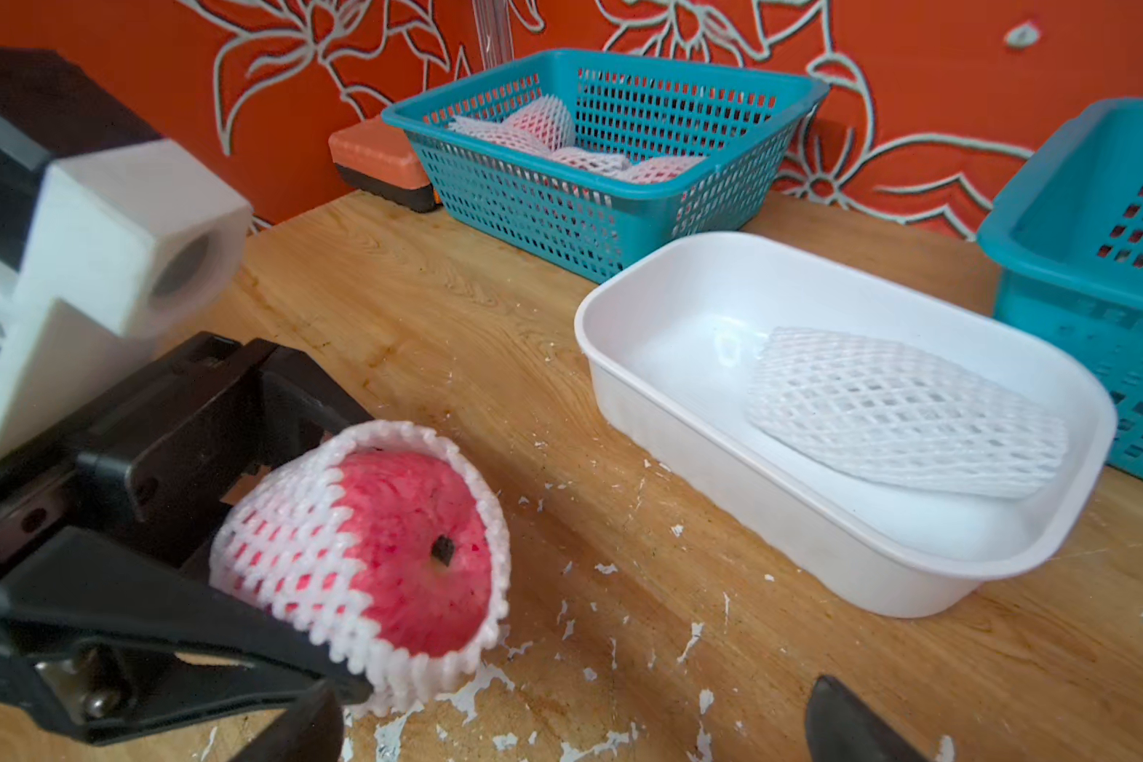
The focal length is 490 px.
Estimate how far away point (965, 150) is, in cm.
44.2
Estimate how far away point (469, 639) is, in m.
0.139
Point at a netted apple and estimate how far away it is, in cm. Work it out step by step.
Pixel: (415, 552)
Edge pixels: (276, 468), (494, 645)
Size in the image = sqrt((494 - 276)^2 + (645 - 468)^2) = 281 px
Real size: about 7.9 cm
Distance = focal length * real size / size in the image = 490 * 7.9 / 281 = 13.8 cm
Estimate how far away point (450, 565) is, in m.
0.149
